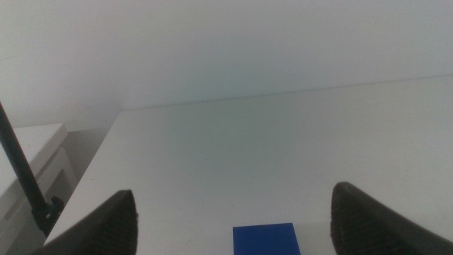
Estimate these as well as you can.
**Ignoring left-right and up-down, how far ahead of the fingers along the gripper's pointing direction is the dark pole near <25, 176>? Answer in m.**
0.300 meters

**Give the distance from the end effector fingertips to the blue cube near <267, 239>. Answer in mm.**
151 millimeters

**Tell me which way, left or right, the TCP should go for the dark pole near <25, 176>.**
Left

